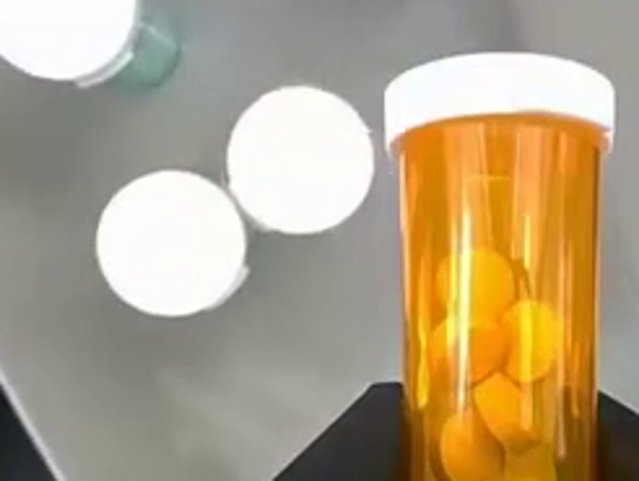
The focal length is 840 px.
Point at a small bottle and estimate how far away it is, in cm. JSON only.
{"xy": [68, 19], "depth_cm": 14.1}
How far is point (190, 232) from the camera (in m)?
0.147
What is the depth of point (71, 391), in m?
0.205
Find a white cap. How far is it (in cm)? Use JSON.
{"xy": [172, 240], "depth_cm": 14.7}
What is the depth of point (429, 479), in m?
0.088
